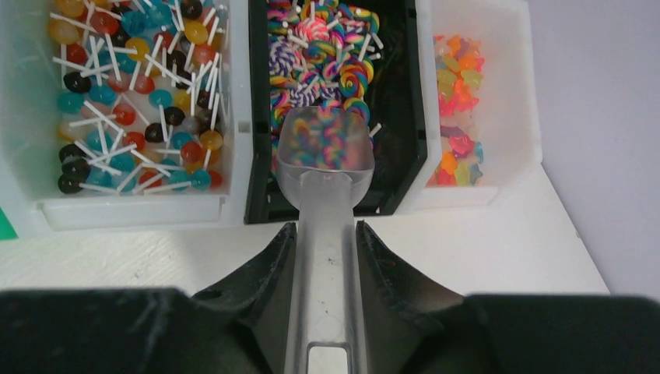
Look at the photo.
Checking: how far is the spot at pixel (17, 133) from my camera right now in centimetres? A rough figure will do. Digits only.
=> 16
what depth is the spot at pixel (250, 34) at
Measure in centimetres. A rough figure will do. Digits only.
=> 19
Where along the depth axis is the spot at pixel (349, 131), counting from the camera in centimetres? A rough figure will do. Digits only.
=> 18
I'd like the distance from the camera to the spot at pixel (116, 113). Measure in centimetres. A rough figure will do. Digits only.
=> 22
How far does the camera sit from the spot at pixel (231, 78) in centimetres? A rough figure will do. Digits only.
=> 19
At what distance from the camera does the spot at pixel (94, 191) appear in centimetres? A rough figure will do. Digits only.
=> 21
